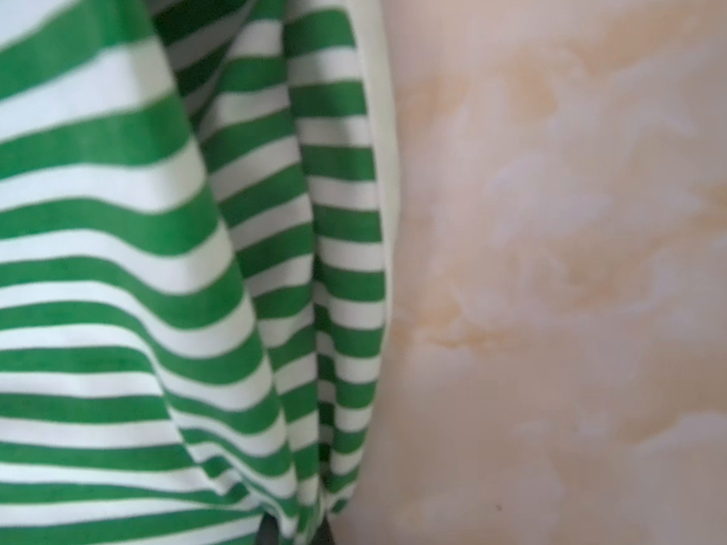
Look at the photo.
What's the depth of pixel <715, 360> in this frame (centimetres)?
The depth is 7.7 cm.
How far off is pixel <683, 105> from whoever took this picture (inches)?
I'd estimate 2.9 in.
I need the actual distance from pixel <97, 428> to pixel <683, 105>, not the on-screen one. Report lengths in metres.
It's about 0.118 m.
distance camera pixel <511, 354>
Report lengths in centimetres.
I'd estimate 8.1 cm.
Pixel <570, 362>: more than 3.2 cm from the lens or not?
yes
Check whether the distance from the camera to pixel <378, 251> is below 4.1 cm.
no
